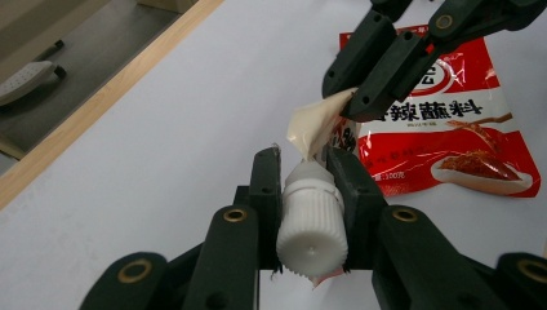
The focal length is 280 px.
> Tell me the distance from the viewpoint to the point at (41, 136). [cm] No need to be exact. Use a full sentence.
From the lens, the point at (41, 136) is about 134 centimetres away.
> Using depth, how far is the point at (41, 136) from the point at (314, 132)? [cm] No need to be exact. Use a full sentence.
Going straight from the point at (41, 136) to the point at (314, 132) covers 170 centimetres.
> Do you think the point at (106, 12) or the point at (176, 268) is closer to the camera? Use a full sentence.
In this photo, of the point at (106, 12) and the point at (176, 268), the one closer to the camera is the point at (176, 268).
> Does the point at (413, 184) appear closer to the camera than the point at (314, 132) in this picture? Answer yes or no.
no
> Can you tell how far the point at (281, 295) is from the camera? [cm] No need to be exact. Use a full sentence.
The point at (281, 295) lies at roughly 23 centimetres from the camera.
